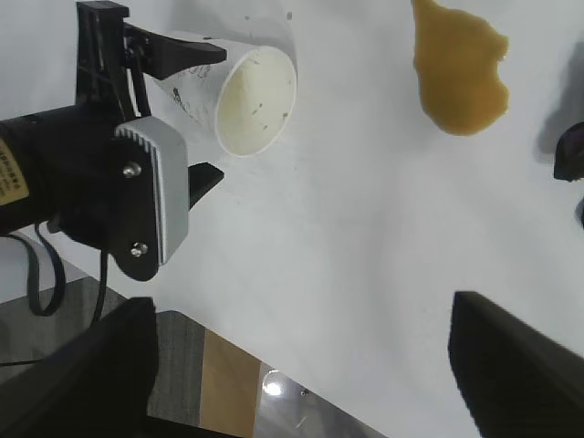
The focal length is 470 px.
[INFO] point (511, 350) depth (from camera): 8.9 cm
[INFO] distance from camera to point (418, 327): 35.5 cm
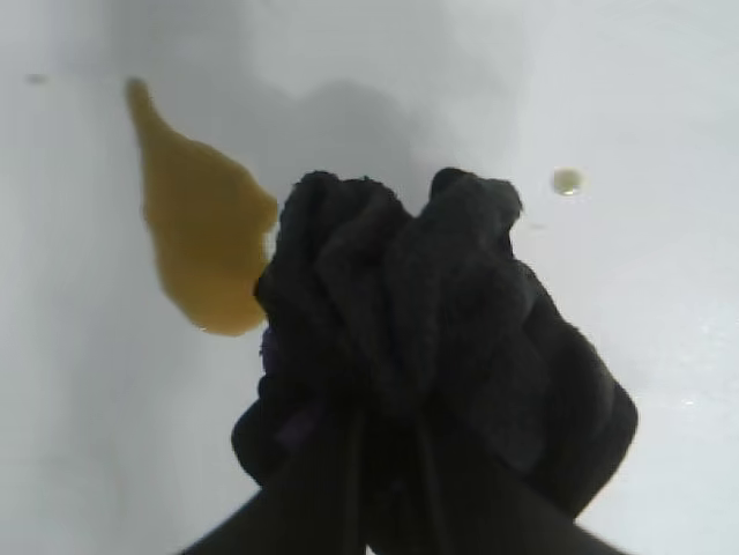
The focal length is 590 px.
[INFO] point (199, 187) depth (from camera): 26.2 cm
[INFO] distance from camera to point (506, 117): 24.0 cm
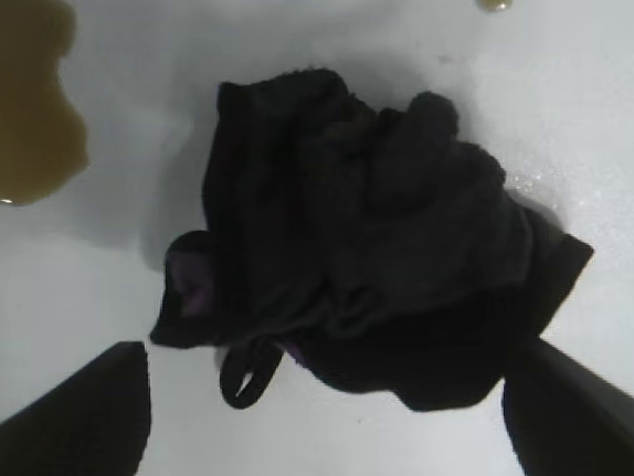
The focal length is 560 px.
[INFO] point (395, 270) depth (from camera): 12.9 cm
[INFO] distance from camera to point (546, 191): 17.4 cm
